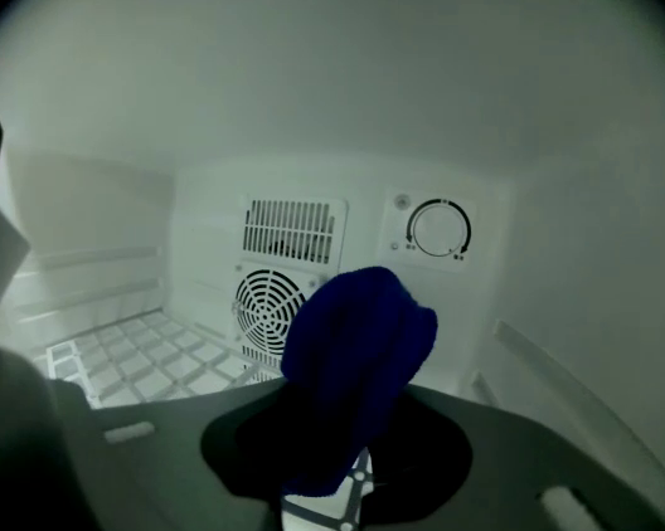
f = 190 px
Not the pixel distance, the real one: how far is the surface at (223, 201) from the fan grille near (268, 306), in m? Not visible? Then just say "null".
0.111 m
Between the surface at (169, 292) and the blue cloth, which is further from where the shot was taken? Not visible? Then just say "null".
the surface at (169, 292)
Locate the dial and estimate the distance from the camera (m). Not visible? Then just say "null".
(438, 230), 0.122 m
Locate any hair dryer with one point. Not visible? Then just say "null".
null
